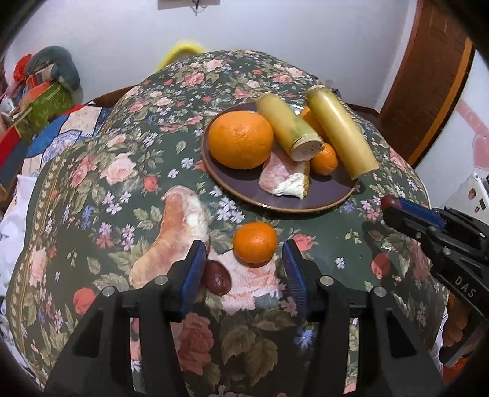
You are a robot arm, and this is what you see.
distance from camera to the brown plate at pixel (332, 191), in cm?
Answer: That's 18.3cm.
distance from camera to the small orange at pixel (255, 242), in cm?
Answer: That's 12.6cm.
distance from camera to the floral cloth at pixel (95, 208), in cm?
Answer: That's 13.9cm.
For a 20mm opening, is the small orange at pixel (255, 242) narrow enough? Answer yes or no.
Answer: no
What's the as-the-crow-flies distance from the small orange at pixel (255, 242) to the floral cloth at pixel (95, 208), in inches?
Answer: They're about 6.0in apart.
